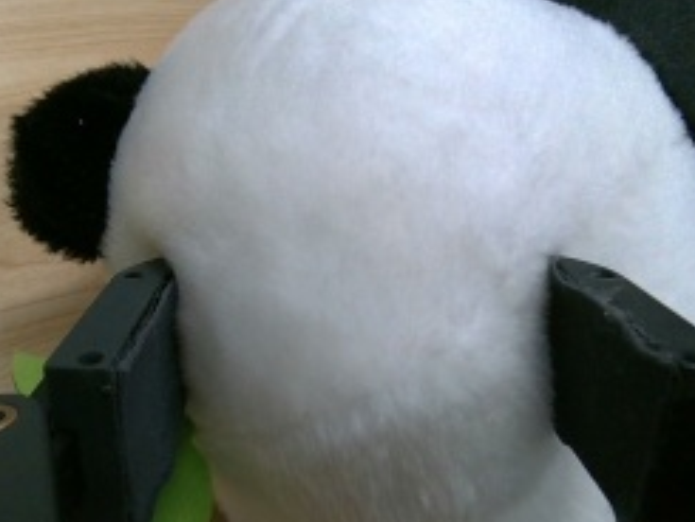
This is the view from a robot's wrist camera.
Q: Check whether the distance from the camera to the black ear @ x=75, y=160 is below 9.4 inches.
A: yes
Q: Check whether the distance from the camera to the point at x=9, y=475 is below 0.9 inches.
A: no
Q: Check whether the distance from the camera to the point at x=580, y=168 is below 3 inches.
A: no
